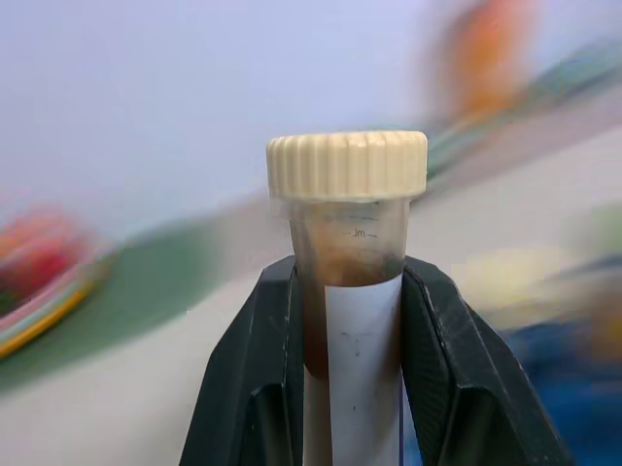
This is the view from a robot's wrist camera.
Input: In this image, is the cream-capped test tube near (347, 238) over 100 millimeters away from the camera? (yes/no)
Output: no
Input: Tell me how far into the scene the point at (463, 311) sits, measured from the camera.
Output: 68 millimeters
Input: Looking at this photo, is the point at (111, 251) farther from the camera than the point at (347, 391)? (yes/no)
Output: yes
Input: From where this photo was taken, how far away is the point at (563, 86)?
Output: 557 millimeters
